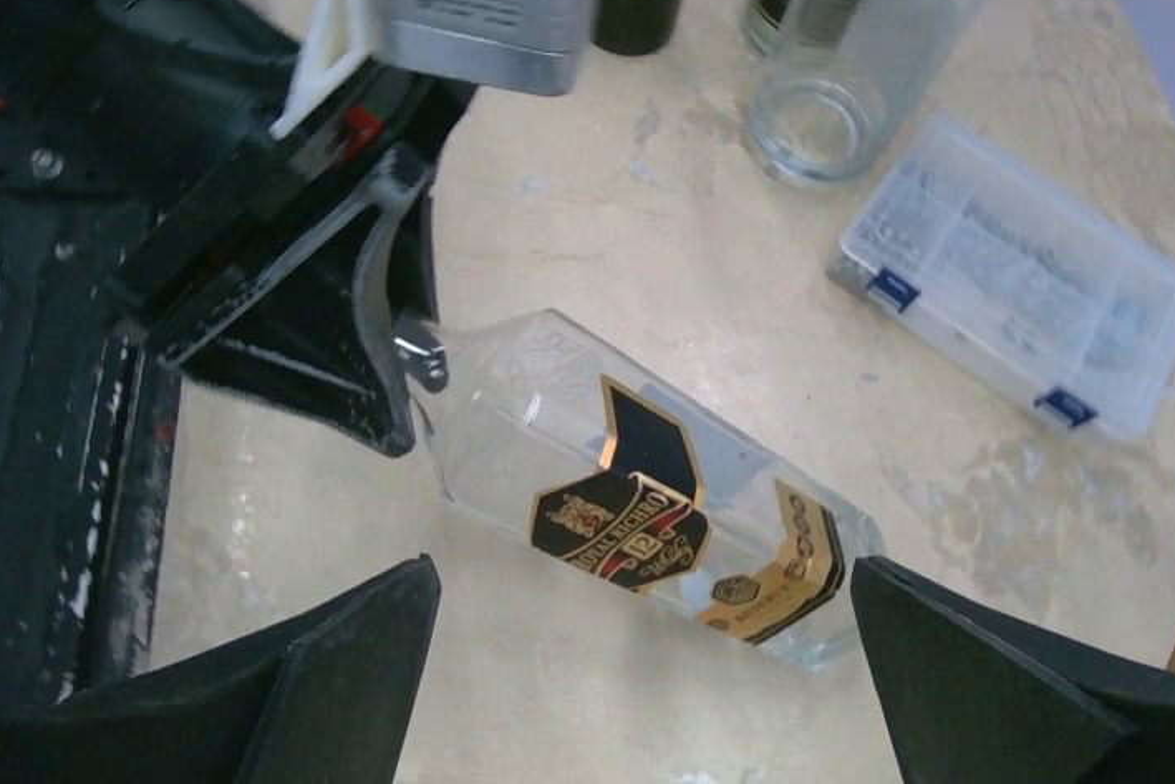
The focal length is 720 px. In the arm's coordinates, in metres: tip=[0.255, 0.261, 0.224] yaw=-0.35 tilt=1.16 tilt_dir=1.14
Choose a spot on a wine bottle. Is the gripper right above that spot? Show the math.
Wine bottle: pixel (587, 459)
Spot straight below the gripper: (565, 654)
Error right in the image ~ -0.004 m
Error up in the image ~ 0.050 m
Image right, in the arm's axes = (cos(yaw), sin(yaw)) = (cos(-0.35), sin(-0.35)) = (0.939, -0.343)
Image up, in the arm's axes = (-sin(yaw), cos(yaw)) = (0.343, 0.939)
Move = error right * image right + error up * image up = -0.004 * (0.939, -0.343) + 0.050 * (0.343, 0.939) = (0.013, 0.048) m
Goal = tip + move = (0.255, 0.261) + (0.013, 0.048) = (0.268, 0.309) m
Length of the move = sqrt(0.013**2 + 0.048**2) = 0.050 m
Lined up (within 0.02 m)? 0.050 >= 0.02, so no
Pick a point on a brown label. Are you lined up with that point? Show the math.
Brown label: pixel (763, 600)
Spot straight below the gripper: (565, 654)
Error right in the image ~ 0.070 m
Error up in the image ~ 0.014 m
Image right, in the arm's axes = (cos(yaw), sin(yaw)) = (cos(-0.35), sin(-0.35)) = (0.939, -0.343)
Image up, in the arm's axes = (-sin(yaw), cos(yaw)) = (0.343, 0.939)
Move = error right * image right + error up * image up = 0.070 * (0.939, -0.343) + 0.014 * (0.343, 0.939) = (0.071, -0.011) m
Goal = tip + move = (0.255, 0.261) + (0.071, -0.011) = (0.326, 0.250) m
Length of the move = sqrt(0.071**2 + (-0.011)**2) = 0.072 m
Lined up (within 0.02 m)? 0.072 >= 0.02, so no
